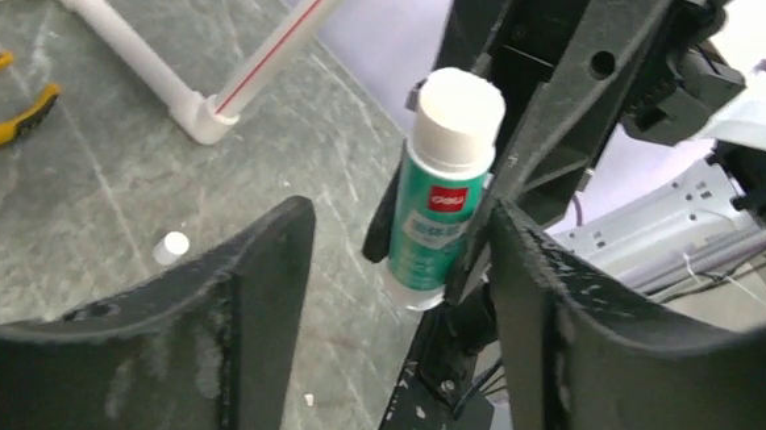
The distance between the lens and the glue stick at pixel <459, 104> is 11.4 cm.
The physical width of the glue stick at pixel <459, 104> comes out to 1.9 cm.
